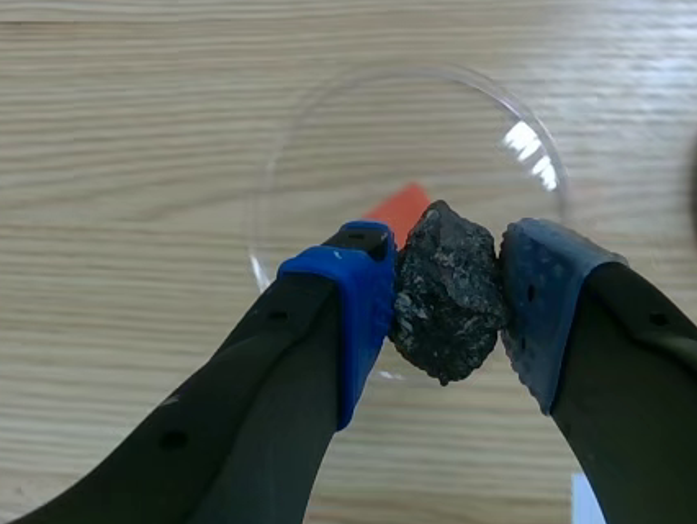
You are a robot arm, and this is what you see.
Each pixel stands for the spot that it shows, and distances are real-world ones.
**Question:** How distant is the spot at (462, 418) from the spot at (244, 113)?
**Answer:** about 11.1 centimetres

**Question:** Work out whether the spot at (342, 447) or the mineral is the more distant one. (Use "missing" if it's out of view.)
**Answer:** the spot at (342, 447)

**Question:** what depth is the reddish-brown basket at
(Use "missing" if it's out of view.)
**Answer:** missing

